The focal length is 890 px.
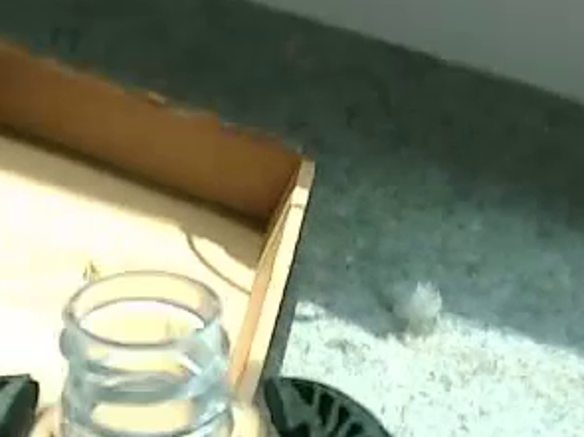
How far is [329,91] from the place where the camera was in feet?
1.51

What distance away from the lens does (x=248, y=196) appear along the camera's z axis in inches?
14.93

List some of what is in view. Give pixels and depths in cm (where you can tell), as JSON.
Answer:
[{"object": "clear bottle", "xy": [141, 362]}, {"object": "cardboard box", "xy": [48, 248], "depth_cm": 34.6}]

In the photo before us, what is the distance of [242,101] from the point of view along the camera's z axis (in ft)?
1.43

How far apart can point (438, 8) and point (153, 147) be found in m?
0.19

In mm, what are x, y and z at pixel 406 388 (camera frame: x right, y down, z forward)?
(44, 66, 357)

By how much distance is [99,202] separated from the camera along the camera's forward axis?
1.207ft

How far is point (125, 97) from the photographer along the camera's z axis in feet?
1.18

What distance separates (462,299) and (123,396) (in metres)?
0.30

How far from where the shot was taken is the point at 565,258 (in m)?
0.43

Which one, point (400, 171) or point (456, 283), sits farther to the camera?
point (400, 171)

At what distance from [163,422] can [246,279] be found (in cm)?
25.5

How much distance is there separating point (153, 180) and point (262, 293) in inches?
3.57

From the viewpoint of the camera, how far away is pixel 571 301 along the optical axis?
16.25 inches

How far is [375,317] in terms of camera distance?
37.5 centimetres

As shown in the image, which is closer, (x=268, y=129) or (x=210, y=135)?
(x=210, y=135)

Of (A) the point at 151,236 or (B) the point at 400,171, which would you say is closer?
(A) the point at 151,236

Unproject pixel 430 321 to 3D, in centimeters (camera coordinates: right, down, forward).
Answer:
(5.6, 4.2, 37.8)
